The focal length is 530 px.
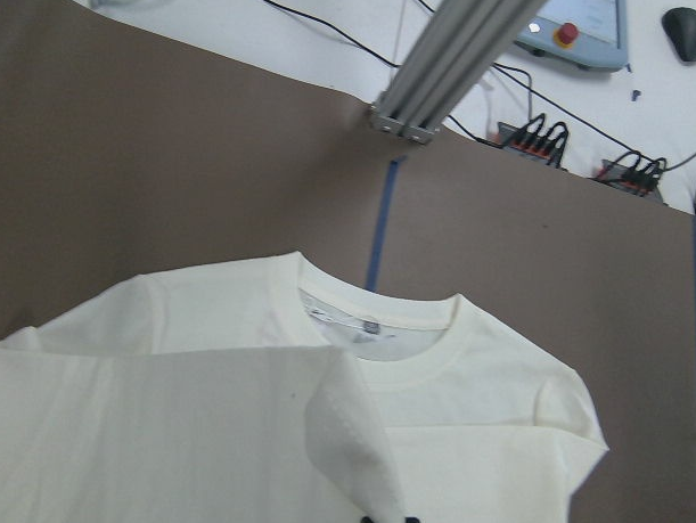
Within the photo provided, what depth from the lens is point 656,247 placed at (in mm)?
616

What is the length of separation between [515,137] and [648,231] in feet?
0.661

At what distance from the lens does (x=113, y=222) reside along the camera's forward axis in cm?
44.2

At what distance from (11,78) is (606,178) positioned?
0.706 m

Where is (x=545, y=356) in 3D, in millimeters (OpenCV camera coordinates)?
(196, 94, 525)

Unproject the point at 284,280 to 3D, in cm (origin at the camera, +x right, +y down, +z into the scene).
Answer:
(-5.6, 1.7, 46.9)

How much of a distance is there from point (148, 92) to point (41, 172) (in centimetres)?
11.8

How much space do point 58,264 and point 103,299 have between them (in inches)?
1.73

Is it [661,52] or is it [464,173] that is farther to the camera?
[661,52]

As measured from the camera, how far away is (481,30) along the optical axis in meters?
0.422

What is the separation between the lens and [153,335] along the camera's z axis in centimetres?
42.2

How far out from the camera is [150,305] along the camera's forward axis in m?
0.428

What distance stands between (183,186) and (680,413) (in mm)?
552

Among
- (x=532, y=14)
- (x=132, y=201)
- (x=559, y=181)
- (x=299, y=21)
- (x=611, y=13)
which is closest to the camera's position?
(x=532, y=14)

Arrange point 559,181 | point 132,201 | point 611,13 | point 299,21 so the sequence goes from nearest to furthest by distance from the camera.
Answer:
point 132,201 < point 559,181 < point 299,21 < point 611,13

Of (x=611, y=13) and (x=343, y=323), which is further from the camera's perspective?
(x=611, y=13)

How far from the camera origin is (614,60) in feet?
2.630

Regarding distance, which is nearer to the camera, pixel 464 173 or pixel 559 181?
pixel 464 173

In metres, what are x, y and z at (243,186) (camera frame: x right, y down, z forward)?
(-0.096, -0.069, 0.486)

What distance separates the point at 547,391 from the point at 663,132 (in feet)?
1.758

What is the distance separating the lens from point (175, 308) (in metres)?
0.434

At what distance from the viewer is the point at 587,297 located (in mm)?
564

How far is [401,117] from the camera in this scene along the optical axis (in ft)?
1.728
